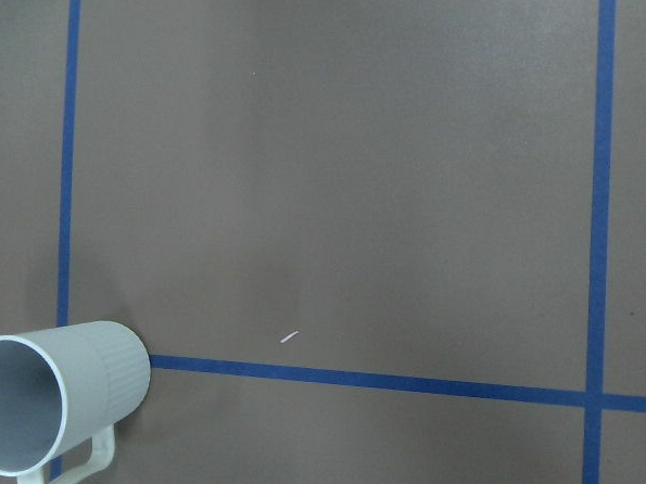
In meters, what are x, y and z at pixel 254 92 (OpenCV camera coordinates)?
(-0.051, -0.112, 0.374)

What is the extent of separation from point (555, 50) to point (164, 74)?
284mm

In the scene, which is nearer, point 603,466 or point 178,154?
point 603,466

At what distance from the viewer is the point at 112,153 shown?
39.8cm

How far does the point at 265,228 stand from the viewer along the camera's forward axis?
14.60 inches

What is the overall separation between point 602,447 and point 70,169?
0.436m

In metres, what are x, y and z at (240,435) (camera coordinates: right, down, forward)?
(-0.061, 0.143, 0.372)

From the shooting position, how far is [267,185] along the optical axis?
371 mm

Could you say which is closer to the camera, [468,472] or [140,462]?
[468,472]

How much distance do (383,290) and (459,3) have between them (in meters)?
0.206

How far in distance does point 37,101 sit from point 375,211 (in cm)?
29.4

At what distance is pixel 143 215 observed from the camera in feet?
1.285

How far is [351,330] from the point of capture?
1.168 feet

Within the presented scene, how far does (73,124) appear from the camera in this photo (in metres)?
0.406

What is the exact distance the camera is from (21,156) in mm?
416

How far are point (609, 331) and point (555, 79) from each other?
0.168 m

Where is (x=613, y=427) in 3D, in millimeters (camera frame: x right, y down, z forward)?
(186, 118, 319)

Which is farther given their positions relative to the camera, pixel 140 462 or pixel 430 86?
pixel 140 462

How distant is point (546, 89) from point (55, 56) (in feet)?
1.246

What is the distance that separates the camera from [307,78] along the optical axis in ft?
1.201

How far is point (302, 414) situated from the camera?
36.2 cm
